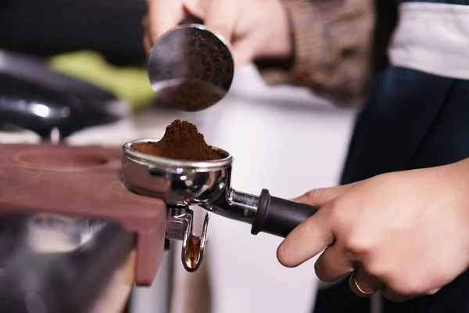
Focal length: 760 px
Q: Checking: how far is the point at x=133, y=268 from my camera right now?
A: 44.0 centimetres.
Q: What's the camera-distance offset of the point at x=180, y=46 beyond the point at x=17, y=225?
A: 9.4 centimetres.
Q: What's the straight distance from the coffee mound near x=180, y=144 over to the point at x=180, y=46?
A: 9.9 centimetres.
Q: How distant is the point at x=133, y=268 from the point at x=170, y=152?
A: 7.5 centimetres.
